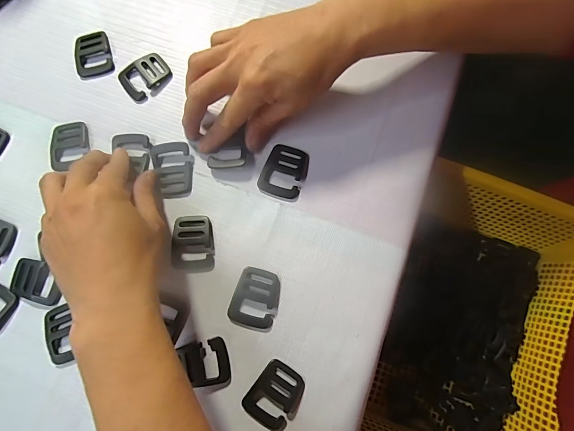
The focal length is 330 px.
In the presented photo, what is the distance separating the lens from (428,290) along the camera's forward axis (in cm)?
41.1

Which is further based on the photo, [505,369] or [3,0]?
[505,369]

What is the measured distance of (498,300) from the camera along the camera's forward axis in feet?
1.328

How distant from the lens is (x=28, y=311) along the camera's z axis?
26.5 cm

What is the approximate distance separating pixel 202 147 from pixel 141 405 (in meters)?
0.188

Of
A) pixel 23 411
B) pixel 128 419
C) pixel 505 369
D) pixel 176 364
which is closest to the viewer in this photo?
pixel 128 419

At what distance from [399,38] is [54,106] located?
29.6cm

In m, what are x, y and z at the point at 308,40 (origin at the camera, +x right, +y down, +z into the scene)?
(0.014, -0.116, 0.222)

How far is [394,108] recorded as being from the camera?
0.285 meters

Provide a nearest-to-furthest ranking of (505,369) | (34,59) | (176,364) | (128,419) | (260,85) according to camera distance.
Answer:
(128,419) → (176,364) → (260,85) → (34,59) → (505,369)

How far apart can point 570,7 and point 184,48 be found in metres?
0.295

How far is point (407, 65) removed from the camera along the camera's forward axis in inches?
11.40

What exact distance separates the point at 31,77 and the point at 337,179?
29.4 centimetres

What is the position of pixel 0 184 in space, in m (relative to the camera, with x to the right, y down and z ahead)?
(-0.246, -0.026, 0.287)

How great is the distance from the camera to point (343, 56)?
0.229 metres

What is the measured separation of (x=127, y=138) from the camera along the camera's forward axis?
0.286m

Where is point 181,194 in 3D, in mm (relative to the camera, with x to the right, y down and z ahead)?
(-88, -17, 278)

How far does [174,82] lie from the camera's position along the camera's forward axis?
29.8cm

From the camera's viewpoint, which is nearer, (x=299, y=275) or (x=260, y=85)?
(x=260, y=85)

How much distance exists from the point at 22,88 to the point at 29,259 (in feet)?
0.518

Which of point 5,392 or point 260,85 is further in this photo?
point 5,392

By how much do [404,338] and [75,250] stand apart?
361 mm

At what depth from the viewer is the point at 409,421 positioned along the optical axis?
38.7 centimetres
